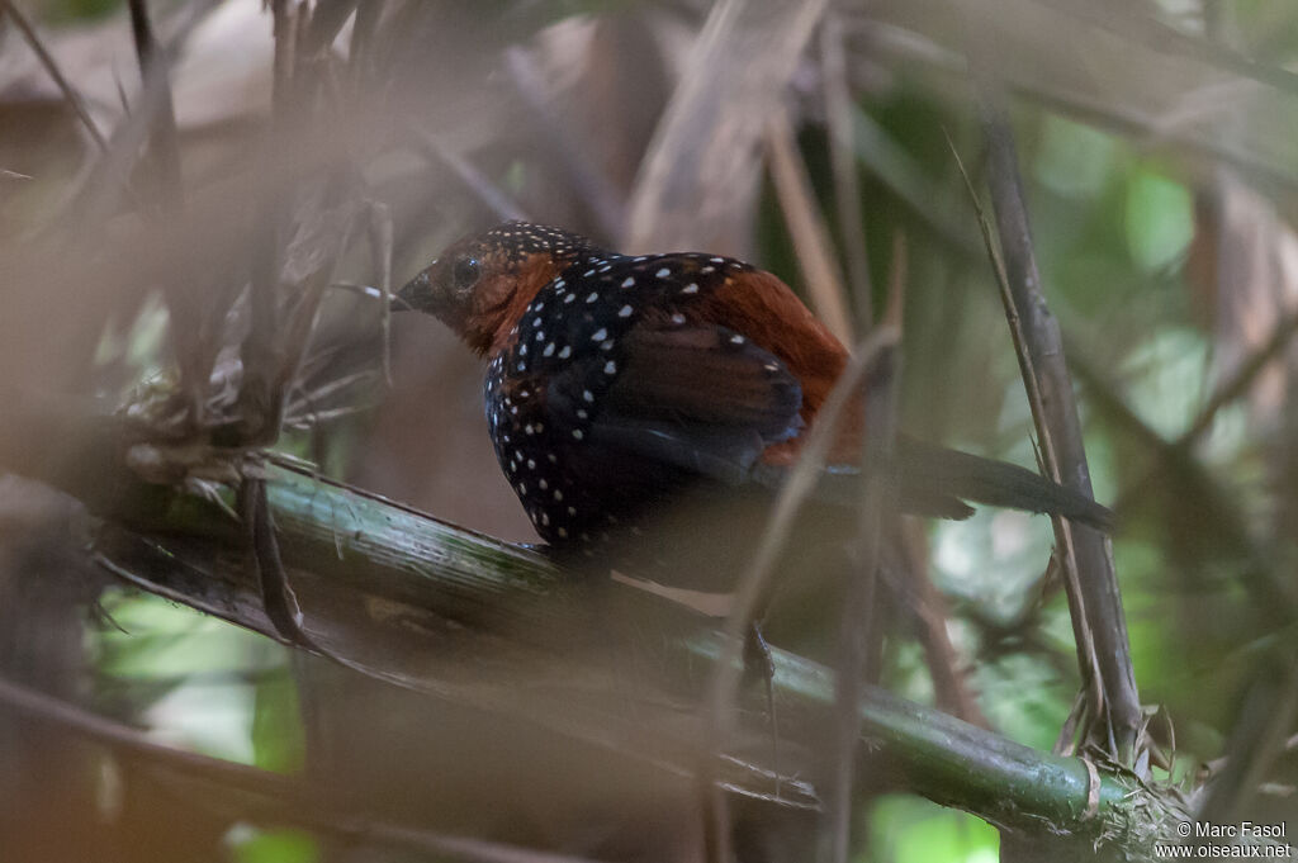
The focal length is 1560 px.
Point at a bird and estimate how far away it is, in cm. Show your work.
Pixel: (668, 387)
Opposite edges: (393, 299), (1104, 527)
Size in the image = sqrt((1104 - 393)^2 + (527 - 299)^2) = 747 px
Real size ≈ 20.2 cm
Depth = focal length * real size / size in the image = 1560 * 20.2 / 747 = 42.2 cm
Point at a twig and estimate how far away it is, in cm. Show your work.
Pixel: (1061, 442)
Opposite edges: (988, 90), (1128, 759)
Size in the image = sqrt((1128 - 988)^2 + (759 - 90)^2) = 683 px
Real size ≈ 19.5 cm
Depth = focal length * real size / size in the image = 1560 * 19.5 / 683 = 44.5 cm
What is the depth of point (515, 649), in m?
0.39
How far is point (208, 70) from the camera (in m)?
0.55
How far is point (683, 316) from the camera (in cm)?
42.4
